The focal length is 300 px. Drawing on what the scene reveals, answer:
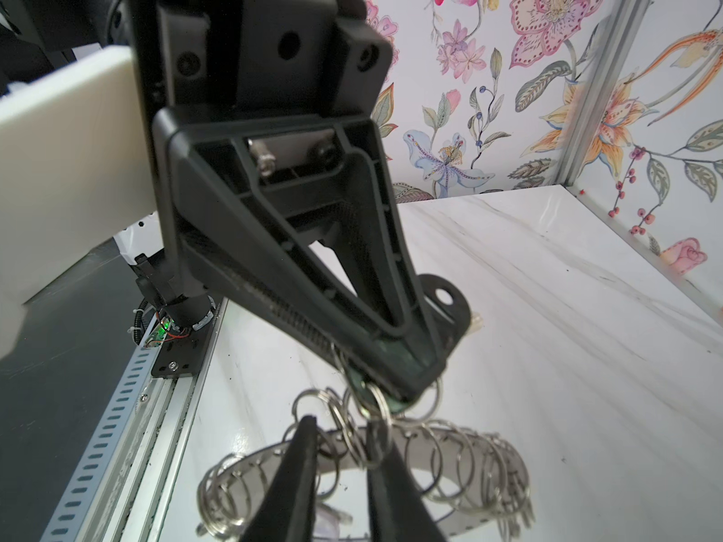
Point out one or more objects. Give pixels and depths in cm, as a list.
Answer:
- black-rimmed tag (361,396): 8.0 cm

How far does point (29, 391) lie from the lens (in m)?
0.412

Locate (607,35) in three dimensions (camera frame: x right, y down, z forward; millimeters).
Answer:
(444, -401, 568)

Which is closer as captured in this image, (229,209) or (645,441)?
(229,209)

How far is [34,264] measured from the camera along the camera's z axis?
0.246 feet

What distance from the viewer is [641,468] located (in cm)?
33.8

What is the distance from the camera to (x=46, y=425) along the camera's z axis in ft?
1.247

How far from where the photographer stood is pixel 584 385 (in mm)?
396

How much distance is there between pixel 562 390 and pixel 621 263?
275 mm

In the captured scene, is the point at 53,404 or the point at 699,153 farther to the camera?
the point at 699,153

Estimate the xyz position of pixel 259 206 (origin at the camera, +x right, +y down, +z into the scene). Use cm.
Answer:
(-2.6, -1.5, 7.2)

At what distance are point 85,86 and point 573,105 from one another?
32.16 inches

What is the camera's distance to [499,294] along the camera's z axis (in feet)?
1.635

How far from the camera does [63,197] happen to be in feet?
0.243

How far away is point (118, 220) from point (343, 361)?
3.37 inches

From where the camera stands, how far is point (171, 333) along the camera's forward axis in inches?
18.07

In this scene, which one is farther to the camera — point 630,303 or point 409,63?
point 409,63

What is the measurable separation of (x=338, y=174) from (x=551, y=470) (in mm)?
384
